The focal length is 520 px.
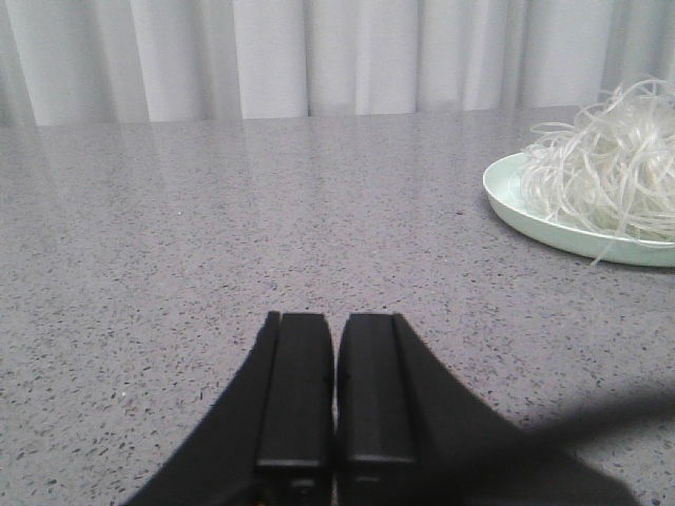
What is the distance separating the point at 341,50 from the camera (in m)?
0.683

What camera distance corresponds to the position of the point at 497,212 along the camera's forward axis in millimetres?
360

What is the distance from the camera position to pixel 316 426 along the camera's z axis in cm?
7.8

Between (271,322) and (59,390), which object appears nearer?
(271,322)

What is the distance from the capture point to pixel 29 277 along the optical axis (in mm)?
321

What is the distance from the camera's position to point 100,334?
0.856ft

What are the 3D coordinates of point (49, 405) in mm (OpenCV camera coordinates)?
(-120, 73, 217)

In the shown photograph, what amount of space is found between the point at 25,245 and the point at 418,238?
0.273m

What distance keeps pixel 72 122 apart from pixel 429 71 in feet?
1.615

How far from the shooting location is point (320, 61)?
69.7 cm

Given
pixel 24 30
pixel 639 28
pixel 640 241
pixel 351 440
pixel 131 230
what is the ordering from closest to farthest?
pixel 351 440 < pixel 640 241 < pixel 131 230 < pixel 24 30 < pixel 639 28

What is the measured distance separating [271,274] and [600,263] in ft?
0.637

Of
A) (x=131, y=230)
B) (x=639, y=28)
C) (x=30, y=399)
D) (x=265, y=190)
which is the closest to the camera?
(x=30, y=399)

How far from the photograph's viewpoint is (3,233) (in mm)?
384

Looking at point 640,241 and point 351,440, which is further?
point 640,241

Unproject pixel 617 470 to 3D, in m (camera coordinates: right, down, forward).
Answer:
(0.094, 0.081, 0.176)

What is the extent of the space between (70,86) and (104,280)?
488 millimetres

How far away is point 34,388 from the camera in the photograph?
0.745ft

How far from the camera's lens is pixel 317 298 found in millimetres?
283

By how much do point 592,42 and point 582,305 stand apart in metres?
0.526

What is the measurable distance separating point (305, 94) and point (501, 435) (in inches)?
26.29

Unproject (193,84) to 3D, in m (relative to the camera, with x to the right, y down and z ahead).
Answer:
(-0.196, -0.196, 0.703)

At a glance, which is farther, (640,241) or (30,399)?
(640,241)
